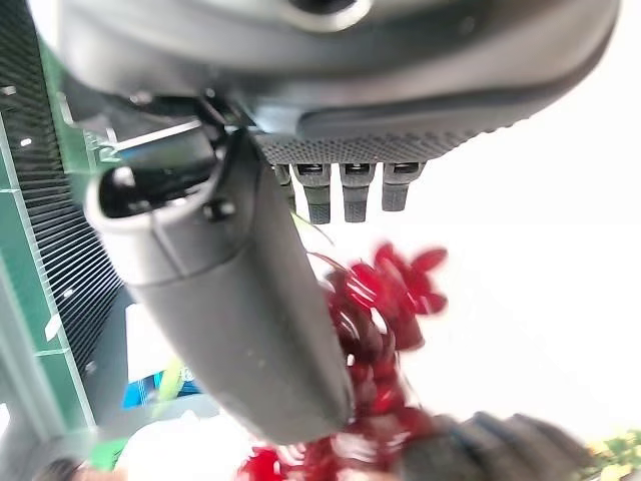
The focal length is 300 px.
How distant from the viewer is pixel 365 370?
14.3 centimetres

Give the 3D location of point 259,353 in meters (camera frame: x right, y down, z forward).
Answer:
(-0.013, 0.023, 0.066)

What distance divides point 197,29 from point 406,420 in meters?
0.141

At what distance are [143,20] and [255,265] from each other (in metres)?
0.040

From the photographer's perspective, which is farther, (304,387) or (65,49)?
(304,387)

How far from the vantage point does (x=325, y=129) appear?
0.060 meters

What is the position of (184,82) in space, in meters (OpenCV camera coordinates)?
(-0.021, -0.027, 0.049)

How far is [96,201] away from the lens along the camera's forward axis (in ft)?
0.173

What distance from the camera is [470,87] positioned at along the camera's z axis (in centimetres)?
5.0

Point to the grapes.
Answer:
(387, 302)

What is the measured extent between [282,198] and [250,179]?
12mm

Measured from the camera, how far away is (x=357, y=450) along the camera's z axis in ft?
0.416

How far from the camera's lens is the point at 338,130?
60 mm

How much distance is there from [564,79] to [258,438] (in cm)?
10.7

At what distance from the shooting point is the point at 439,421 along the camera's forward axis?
0.402 feet

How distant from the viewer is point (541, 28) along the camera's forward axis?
0.139ft

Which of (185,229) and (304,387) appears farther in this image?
(304,387)

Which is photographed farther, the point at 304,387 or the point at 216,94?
the point at 304,387
